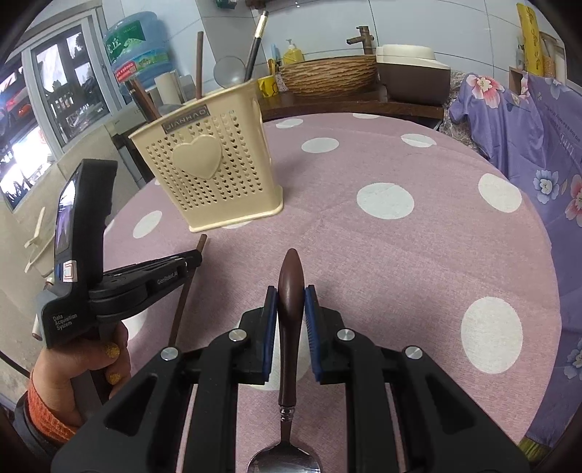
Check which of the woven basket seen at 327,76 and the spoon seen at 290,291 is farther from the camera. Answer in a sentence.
Between the spoon seen at 290,291 and the woven basket seen at 327,76, the one that lies farther from the camera is the woven basket.

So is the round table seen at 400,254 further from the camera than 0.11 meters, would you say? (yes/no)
yes

